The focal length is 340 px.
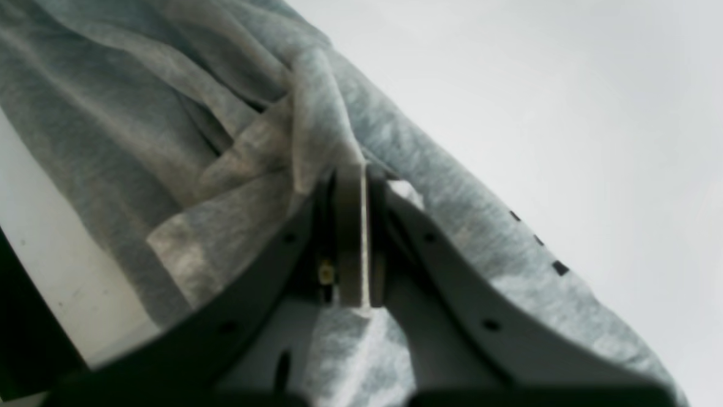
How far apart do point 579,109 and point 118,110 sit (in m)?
0.28

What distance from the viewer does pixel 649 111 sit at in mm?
178

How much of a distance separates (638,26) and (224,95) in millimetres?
236

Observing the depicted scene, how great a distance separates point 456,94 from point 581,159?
0.251ft

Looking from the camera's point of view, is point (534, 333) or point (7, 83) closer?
point (534, 333)

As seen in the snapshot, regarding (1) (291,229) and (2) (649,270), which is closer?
(1) (291,229)

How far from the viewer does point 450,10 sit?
0.662 feet

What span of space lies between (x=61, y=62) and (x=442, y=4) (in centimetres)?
25.4

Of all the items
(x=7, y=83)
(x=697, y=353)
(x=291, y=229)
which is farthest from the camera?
(x=7, y=83)

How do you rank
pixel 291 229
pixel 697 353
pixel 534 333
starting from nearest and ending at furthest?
pixel 534 333 < pixel 291 229 < pixel 697 353

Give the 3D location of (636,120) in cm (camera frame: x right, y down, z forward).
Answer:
(14.7, -4.4, 17.9)

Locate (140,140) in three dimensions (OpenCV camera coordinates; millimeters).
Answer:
(-136, -39, 205)

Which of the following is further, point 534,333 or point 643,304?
point 643,304

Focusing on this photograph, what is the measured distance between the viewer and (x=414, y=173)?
0.17 m

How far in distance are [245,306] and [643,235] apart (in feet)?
0.66

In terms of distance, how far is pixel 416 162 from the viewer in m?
0.17

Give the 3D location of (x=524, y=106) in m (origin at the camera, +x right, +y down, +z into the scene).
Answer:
(0.091, -0.054, 0.188)

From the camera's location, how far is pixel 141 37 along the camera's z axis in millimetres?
213

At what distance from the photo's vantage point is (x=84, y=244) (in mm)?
228

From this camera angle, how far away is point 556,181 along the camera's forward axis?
181 mm

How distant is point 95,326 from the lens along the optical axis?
0.721ft

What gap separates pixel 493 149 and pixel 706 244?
0.11m

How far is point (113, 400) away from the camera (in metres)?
0.04
